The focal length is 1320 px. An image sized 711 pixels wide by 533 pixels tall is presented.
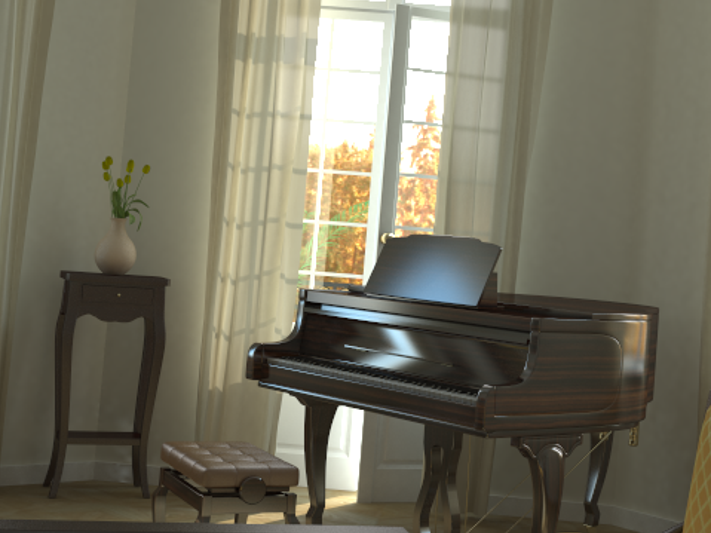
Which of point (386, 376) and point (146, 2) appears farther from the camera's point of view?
point (146, 2)

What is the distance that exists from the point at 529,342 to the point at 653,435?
224cm

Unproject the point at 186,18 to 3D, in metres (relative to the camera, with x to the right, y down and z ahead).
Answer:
(-0.93, -1.36, 7.24)

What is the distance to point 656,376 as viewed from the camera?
6.80m

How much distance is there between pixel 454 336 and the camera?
5.18 m

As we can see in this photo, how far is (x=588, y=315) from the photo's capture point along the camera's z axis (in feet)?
16.4

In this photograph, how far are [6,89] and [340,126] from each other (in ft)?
6.04

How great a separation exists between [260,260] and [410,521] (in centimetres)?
156

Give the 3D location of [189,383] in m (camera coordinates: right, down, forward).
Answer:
(-0.89, 0.63, 7.25)

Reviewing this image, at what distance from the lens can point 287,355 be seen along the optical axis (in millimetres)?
5894

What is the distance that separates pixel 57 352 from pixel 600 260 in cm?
289

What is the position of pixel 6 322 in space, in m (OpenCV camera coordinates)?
(-1.75, 0.28, 6.83)

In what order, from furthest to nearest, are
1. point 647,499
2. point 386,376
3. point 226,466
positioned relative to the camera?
point 647,499, point 386,376, point 226,466

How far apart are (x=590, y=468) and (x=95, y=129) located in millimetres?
3159

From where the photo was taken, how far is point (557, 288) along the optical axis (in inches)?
276

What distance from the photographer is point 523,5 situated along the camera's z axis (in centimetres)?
688

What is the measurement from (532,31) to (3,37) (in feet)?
8.79

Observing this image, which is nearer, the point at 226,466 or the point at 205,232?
the point at 226,466

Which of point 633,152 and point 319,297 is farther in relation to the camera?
point 633,152

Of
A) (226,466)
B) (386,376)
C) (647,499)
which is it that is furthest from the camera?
(647,499)

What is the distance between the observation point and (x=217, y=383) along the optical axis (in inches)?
277

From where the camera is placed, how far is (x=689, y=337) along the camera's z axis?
6.65 meters

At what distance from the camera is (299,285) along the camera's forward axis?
7497mm
